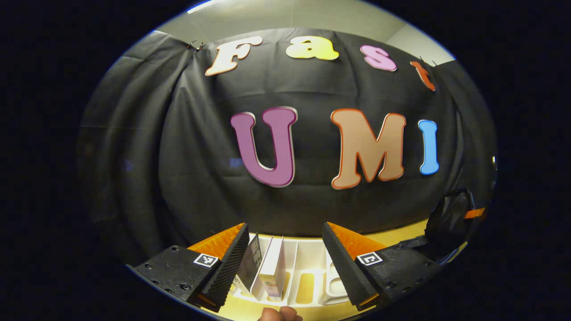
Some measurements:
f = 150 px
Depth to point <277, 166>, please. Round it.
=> 47 cm
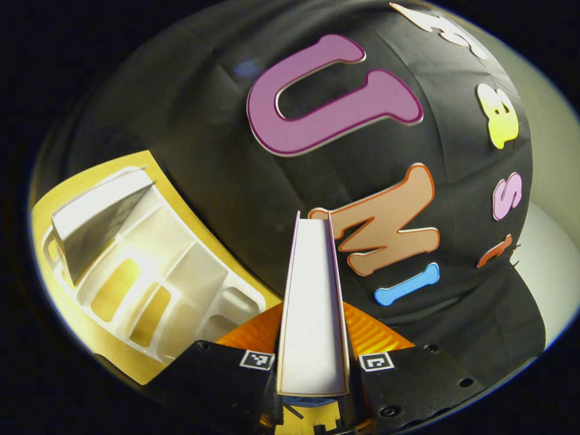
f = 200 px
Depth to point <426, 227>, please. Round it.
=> 42 cm
